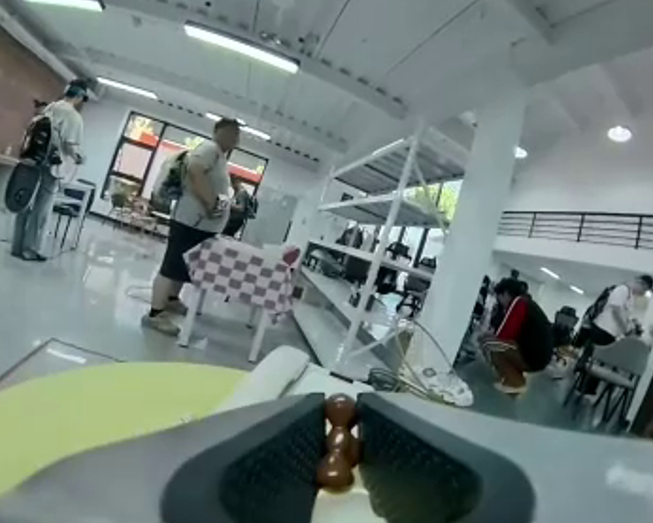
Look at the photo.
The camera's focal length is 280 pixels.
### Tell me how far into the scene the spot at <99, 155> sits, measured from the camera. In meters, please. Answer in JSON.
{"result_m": 3.952}

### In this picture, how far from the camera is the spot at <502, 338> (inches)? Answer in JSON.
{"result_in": 83.0}

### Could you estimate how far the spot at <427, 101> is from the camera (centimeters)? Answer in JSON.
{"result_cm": 246.9}

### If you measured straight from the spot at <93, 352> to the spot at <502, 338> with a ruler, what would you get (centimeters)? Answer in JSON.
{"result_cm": 287.0}

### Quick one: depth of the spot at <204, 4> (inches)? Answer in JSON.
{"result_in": 78.3}

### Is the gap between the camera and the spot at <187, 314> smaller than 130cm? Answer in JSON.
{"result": false}

